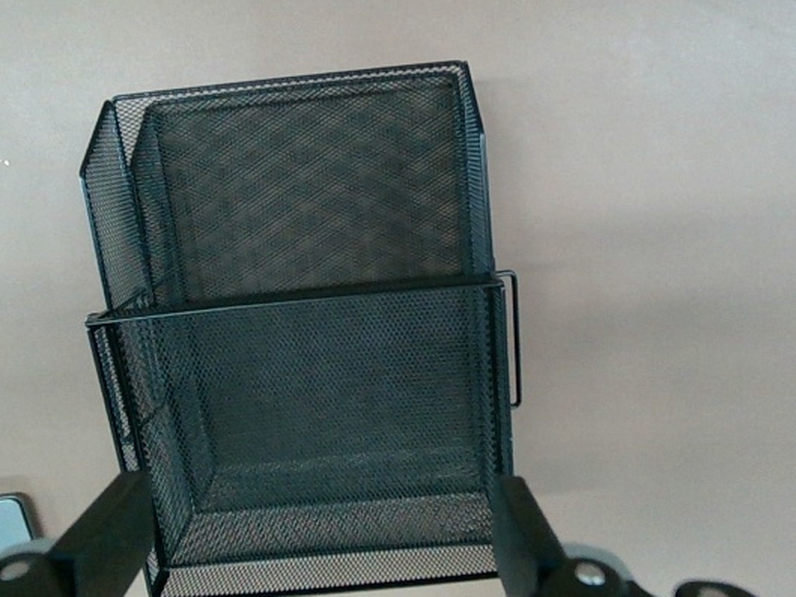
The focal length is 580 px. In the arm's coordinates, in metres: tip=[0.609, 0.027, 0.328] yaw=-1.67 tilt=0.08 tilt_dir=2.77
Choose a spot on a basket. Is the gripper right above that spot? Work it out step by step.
Basket: pixel (300, 334)
Going straight down, the gripper lands at: (357, 274)
Gap right in the image ≈ -0.049 m
Gap up in the image ≈ -0.051 m
Image right, in the arm's axes = (cos(yaw), sin(yaw)) = (cos(-1.67), sin(-1.67)) = (-0.099, -0.995)
Image up, in the arm's axes = (-sin(yaw), cos(yaw)) = (0.995, -0.099)
Move = gap right × image right + gap up × image up = -0.049 × (-0.099, -0.995) + (-0.051) × (0.995, -0.099) = (-0.046, 0.054) m
Target = tip + move = (0.609, 0.027) + (-0.046, 0.054) = (0.563, 0.081) m
Length of the move = √((-0.046)² + 0.054²) = 0.071 m
Lined up (within 0.02 m)? 0.071 ≥ 0.02, so no
